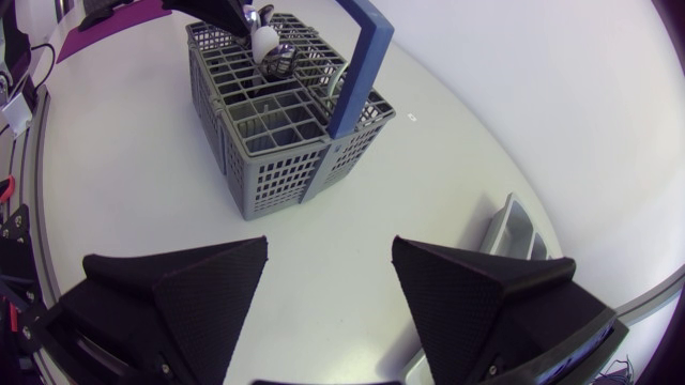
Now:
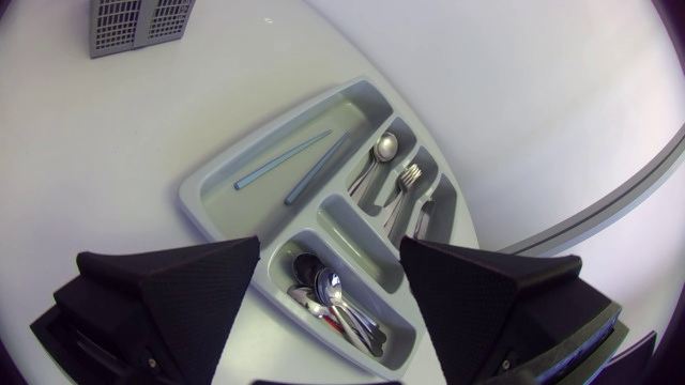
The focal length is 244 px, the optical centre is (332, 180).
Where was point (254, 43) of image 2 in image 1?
[413, 163]
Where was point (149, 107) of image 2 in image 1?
[347, 288]
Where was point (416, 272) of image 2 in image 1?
on the gripper
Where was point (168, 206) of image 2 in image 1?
[382, 376]
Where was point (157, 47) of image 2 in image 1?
[325, 195]
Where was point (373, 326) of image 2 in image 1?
out of view
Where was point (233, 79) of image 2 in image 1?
[412, 228]
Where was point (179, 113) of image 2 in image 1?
[377, 289]
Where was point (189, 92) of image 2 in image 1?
[379, 259]
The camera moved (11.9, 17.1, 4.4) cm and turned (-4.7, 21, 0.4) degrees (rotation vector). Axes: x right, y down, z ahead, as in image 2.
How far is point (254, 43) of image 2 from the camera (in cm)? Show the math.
In image 1: (413, 163)
Lens distortion: too large to triangulate
Depth by eye ≈ 34.7 cm
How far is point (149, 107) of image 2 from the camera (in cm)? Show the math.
In image 1: (347, 288)
Lens distortion: too large to triangulate
Depth by eye ≈ 19.3 cm
